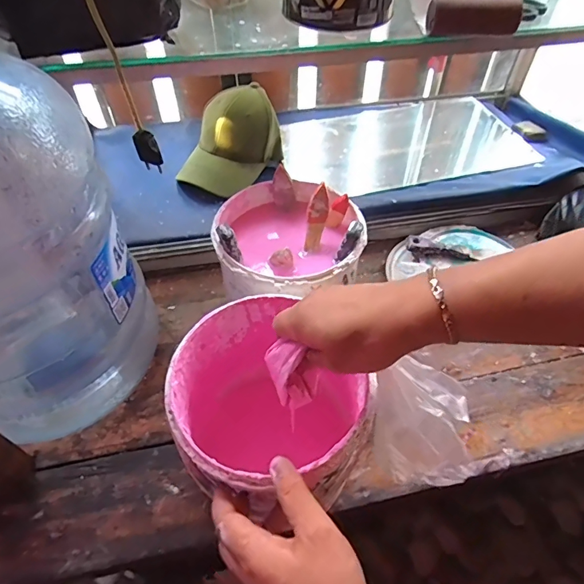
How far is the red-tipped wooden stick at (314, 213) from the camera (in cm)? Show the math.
Endpoints: (321, 183), (314, 252)
Physical size: about 8.3 cm
Size in the image = sqrt((321 - 314)^2 + (252 - 183)^2) = 69 px
Focal length: about 440 px
Depth = focal length * physical size / size in the image = 440 * 8.3 / 69 = 52.9 cm
